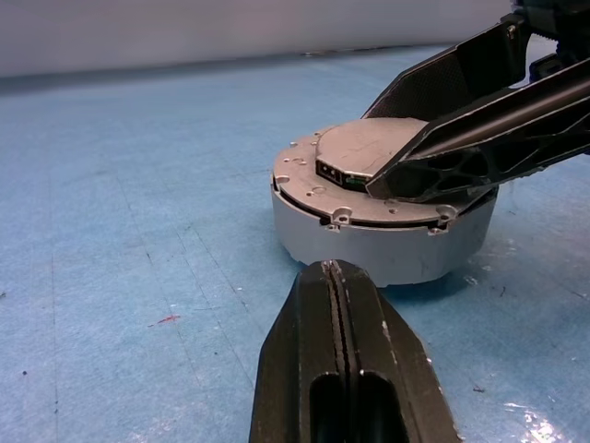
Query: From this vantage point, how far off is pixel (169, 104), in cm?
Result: Estimated at 38.1 centimetres.
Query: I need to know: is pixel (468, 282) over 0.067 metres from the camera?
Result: yes
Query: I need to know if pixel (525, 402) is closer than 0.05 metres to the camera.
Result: no
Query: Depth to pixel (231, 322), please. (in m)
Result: About 0.137 metres from the camera.
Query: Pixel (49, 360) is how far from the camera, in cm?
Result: It's roughly 12.3 centimetres from the lens.
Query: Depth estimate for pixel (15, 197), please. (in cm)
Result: The camera is 21.9 centimetres from pixel (15, 197).
